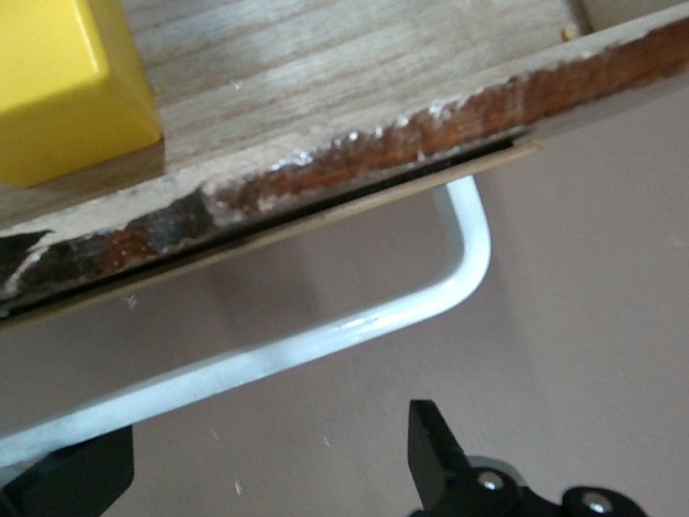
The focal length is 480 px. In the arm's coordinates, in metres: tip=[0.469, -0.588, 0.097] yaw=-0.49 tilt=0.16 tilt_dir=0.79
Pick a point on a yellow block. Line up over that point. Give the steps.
Yellow block: at (9, 53)
Where the gripper would land: (271, 365)
Gap right in the image: about -0.054 m
Gap up in the image: about 0.101 m
Image right, in the arm's axes = (cos(yaw), sin(yaw)) = (cos(-0.49), sin(-0.49)) = (0.882, -0.471)
Image up, in the arm's axes = (-sin(yaw), cos(yaw)) = (0.471, 0.882)
Move = gap right * image right + gap up * image up = -0.054 * (0.882, -0.471) + 0.101 * (0.471, 0.882) = (0.000, 0.115) m
New position = tip + move = (0.469, -0.588) + (0.000, 0.115) = (0.469, -0.473) m
Length of the move = sqrt(0.000^2 + 0.115^2) = 0.115 m
Lined up to begin with (within 0.02 m)? 0.115 >= 0.02, so no
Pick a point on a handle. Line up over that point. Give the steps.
Handle: at (269, 356)
Where the gripper would land: (271, 365)
Gap right in the image: about 0.001 m
Gap up in the image: about 0.029 m
Image right, in the arm's axes = (cos(yaw), sin(yaw)) = (cos(-0.49), sin(-0.49)) = (0.882, -0.471)
Image up, in the arm's axes = (-sin(yaw), cos(yaw)) = (0.471, 0.882)
Move = gap right * image right + gap up * image up = 0.001 * (0.882, -0.471) + 0.029 * (0.471, 0.882) = (0.015, 0.025) m
New position = tip + move = (0.469, -0.588) + (0.015, 0.025) = (0.484, -0.563) m
Length of the move = sqrt(0.015^2 + 0.025^2) = 0.029 m
Lined up to begin with (within 0.02 m)? 0.029 >= 0.02, so no
